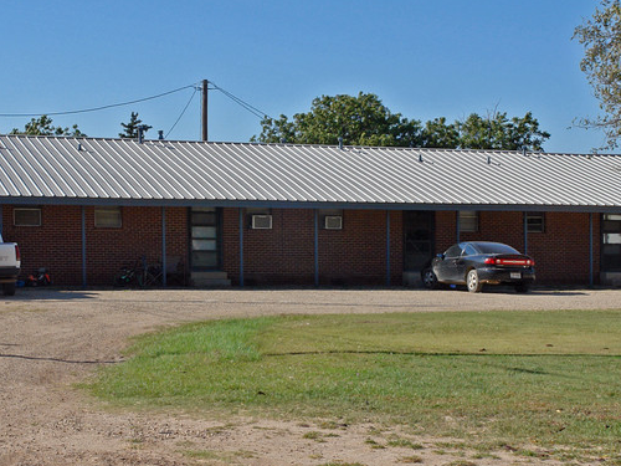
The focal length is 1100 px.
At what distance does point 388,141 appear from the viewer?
61418 mm

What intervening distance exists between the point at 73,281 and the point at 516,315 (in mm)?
14408

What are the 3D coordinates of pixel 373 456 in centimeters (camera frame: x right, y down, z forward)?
(45, 161, 799)

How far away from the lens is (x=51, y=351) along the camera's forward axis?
1487 centimetres

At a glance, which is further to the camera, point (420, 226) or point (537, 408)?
point (420, 226)

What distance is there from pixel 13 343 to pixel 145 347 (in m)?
2.02

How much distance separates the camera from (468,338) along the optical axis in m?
16.9

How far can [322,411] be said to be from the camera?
9.87 meters

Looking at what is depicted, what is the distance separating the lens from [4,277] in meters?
25.8

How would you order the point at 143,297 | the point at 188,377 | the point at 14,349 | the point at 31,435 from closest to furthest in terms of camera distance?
1. the point at 31,435
2. the point at 188,377
3. the point at 14,349
4. the point at 143,297

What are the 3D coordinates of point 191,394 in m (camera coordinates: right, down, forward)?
(-1.15, 1.56, 10.74)

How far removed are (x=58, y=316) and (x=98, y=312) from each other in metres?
1.20

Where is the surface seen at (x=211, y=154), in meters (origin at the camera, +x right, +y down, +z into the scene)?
(-3.43, -2.72, 38.28)

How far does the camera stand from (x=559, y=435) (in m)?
8.73

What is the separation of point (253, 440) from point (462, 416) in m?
2.06

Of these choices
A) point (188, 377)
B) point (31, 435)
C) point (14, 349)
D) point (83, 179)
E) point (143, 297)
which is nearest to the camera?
point (31, 435)

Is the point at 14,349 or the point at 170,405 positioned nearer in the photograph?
the point at 170,405

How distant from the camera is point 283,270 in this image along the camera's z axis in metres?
34.1

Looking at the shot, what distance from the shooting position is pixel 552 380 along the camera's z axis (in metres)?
11.8

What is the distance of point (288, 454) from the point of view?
316 inches

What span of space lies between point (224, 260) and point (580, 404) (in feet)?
78.7

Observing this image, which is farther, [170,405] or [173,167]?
[173,167]

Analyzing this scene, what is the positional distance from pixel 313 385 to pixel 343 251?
23.4 meters
